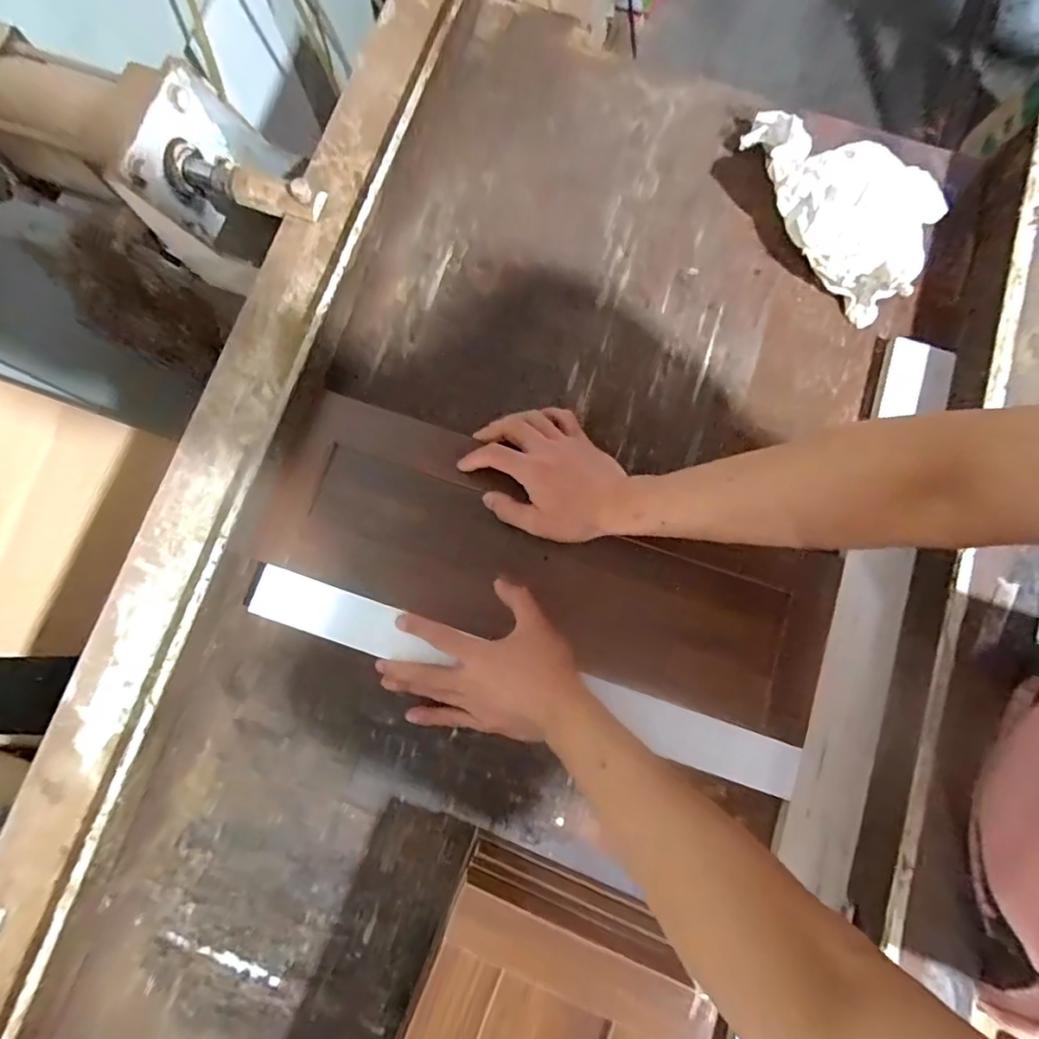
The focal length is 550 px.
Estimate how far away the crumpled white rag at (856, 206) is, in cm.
55.7
